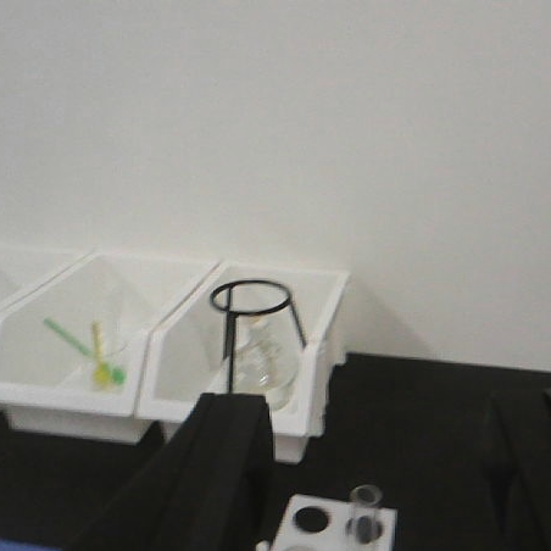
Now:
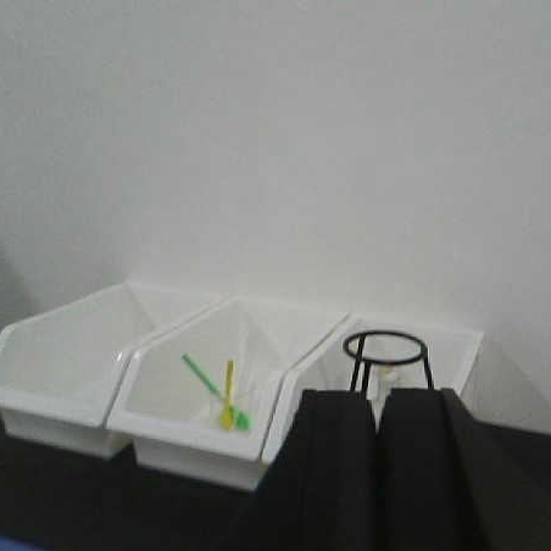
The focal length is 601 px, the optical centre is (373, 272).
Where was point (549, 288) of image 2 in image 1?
[404, 228]
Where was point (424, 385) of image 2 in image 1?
[292, 330]
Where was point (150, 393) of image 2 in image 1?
[15, 360]
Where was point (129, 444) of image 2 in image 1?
[0, 412]
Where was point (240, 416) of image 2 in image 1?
[115, 371]
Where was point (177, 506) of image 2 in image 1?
[56, 465]
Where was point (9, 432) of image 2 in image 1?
out of view
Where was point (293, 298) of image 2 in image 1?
[160, 250]
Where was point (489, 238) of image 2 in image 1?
[347, 184]
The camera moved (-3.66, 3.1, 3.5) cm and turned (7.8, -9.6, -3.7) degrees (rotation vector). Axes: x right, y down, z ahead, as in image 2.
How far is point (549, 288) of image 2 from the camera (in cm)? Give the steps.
Match in image 1: (404, 228)
Lens distortion: small
With the camera's turn undone = (404, 228) rotated by (-7.8, 9.6, 3.7) degrees = (507, 315)
Disparity in x = 507 − 549 = -42 px
Pixels from centre = 507 − 373 = 134 px
Depth = (focal length × move right − pixels from centre × move ahead) ÷ disparity = (601 × (-3.66) − 134 × 3.5) ÷ (-42) = (-2199.66 − 469) ÷ (-42) = -2668.66 ÷ (-42) = 63.5 cm
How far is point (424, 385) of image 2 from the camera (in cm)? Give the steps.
Match in image 1: (292, 330)
Lens distortion: small
With the camera's turn undone = (292, 330) rotated by (-7.8, 9.6, 3.7) degrees = (386, 411)
Disparity in x = 386 − 424 = -38 px
Pixels from centre = 386 − 373 = 13 px
Depth = (focal length × move right − pixels from centre × move ahead) ÷ disparity = (601 × (-3.66) − 13 × 3.5) ÷ (-38) = (-2199.66 − 45.5) ÷ (-38) = -2245.16 ÷ (-38) = 59.1 cm
